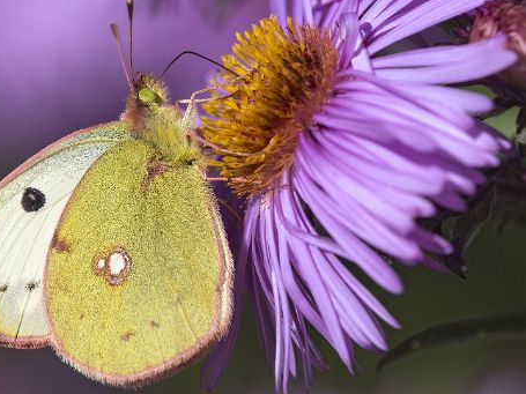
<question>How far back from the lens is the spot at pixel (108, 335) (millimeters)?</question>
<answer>I'd say 138 millimeters.</answer>
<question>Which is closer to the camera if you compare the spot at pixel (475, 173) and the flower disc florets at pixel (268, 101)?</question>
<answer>The spot at pixel (475, 173) sits closer.</answer>
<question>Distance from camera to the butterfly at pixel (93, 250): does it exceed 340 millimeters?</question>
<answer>nope</answer>
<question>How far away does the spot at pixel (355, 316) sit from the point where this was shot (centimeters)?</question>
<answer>Its depth is about 12.4 centimeters.</answer>
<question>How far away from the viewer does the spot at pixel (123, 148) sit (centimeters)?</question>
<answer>The camera is 14.5 centimeters from the spot at pixel (123, 148).</answer>
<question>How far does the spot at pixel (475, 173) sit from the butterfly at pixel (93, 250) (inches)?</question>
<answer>Close to 1.6 inches.</answer>
